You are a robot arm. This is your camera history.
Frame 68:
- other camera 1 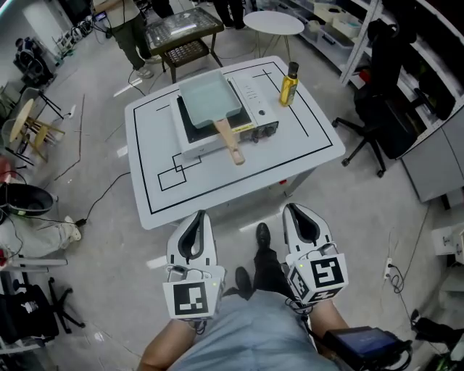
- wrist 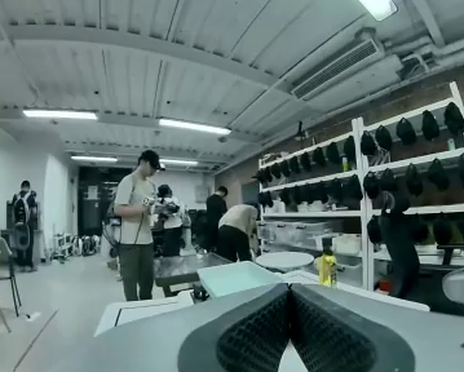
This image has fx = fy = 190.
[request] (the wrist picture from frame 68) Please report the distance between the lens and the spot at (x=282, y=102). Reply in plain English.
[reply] In camera coordinates, the spot at (x=282, y=102) has a depth of 346 cm.
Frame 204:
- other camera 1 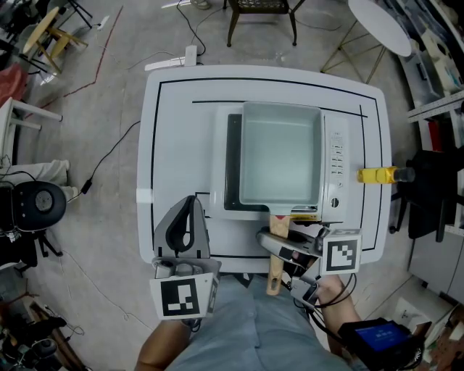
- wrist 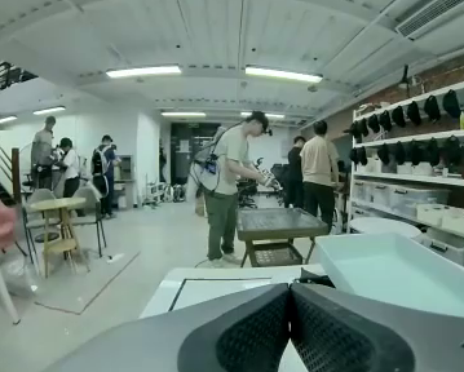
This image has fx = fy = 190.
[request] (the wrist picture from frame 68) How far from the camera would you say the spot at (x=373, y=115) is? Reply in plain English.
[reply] The distance between the lens and the spot at (x=373, y=115) is 222 cm.
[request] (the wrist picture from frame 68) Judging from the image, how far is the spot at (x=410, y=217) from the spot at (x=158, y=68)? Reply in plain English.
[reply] The Euclidean distance from the spot at (x=410, y=217) to the spot at (x=158, y=68) measures 358 cm.
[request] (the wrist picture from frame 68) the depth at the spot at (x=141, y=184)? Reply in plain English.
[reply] Measured from the camera, the spot at (x=141, y=184) is 206 cm away.
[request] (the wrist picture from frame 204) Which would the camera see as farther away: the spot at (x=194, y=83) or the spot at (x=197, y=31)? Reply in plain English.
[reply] Comparing the spot at (x=194, y=83) with the spot at (x=197, y=31), the object at greater depth is the spot at (x=194, y=83).
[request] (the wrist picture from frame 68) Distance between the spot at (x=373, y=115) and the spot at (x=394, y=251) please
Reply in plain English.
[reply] The segment joining the spot at (x=373, y=115) and the spot at (x=394, y=251) has a length of 216 cm.
